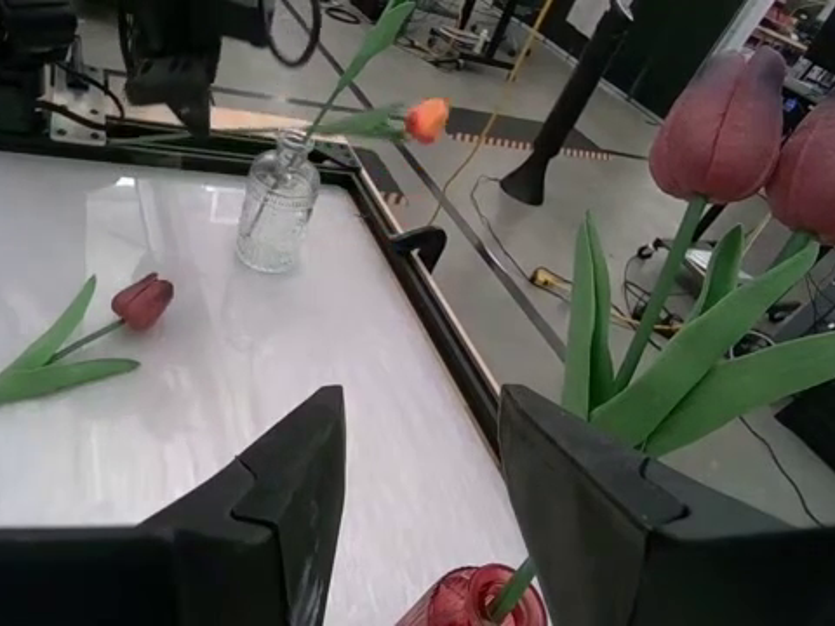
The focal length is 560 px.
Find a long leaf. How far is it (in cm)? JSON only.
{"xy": [750, 381], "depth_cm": 17.2}
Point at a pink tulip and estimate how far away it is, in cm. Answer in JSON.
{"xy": [715, 148], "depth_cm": 15.7}
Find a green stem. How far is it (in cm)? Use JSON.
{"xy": [696, 206], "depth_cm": 17.0}
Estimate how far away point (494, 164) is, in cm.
336.5
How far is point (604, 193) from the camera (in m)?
3.553
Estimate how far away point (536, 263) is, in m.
2.586
